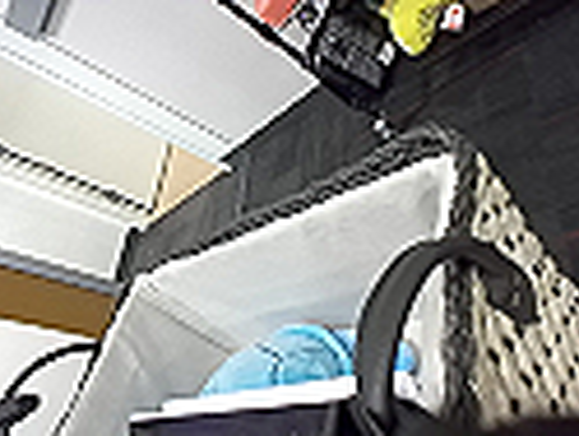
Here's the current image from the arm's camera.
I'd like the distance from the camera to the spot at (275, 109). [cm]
200.0

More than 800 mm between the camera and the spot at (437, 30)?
Yes

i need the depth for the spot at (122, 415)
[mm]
381

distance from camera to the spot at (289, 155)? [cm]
199.2

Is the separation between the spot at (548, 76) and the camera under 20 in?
No

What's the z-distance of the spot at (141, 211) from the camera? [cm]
329.2

